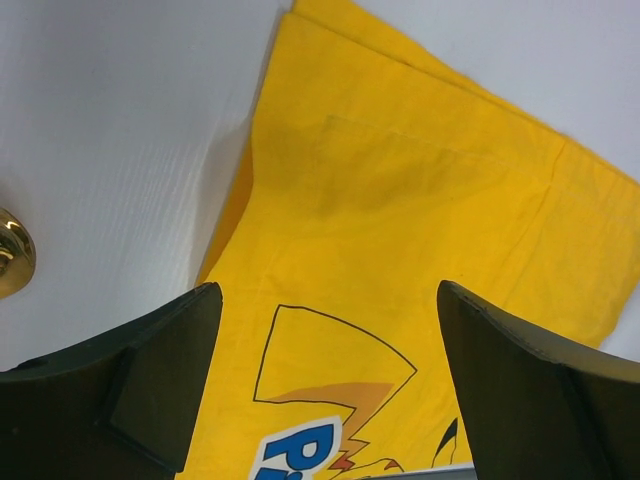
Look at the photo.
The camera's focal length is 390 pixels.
Please tell me the depth of the surface at (43, 85) as seen from the camera. I need it in millimetres. Use a full sentence.

In this image, the depth of the surface at (43, 85) is roughly 185 mm.

Find the depth of the surface at (316, 101). I need it in millimetres. Use a full sentence.

The range from the camera to the surface at (316, 101) is 241 mm.

Camera-wise, the surface at (494, 63) or the surface at (339, 38), which is closer? Use a full sentence.

Between the surface at (494, 63) and the surface at (339, 38), the one that comes first in depth is the surface at (339, 38).

